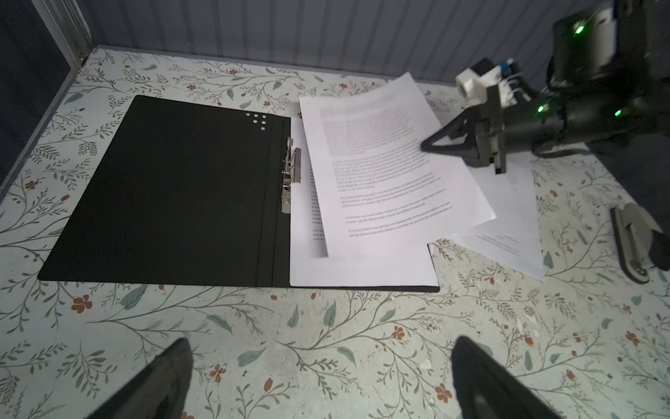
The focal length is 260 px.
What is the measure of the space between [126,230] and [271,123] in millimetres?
274

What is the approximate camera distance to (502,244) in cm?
45.5

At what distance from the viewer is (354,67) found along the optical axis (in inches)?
25.85

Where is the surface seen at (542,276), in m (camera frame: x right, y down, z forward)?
(0.327, 0.099, 0.439)

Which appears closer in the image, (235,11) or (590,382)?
(590,382)

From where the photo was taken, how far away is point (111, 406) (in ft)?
0.21

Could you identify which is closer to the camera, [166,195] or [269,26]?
[166,195]

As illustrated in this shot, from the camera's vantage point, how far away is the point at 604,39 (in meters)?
0.27

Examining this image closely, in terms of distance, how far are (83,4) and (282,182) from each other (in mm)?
506

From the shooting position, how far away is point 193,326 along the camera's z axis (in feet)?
0.95

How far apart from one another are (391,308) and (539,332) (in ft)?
0.72

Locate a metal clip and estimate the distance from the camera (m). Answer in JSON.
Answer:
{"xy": [290, 179], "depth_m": 0.415}

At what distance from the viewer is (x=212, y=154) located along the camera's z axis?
16.04 inches

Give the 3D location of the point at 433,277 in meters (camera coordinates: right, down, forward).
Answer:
(0.139, 0.091, 0.389)

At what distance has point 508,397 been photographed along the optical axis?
71mm

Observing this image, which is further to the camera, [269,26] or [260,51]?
[260,51]

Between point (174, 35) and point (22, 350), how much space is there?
0.55 metres

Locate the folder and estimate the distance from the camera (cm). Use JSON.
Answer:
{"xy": [164, 194], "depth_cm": 35.5}

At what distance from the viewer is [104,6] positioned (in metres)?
0.47
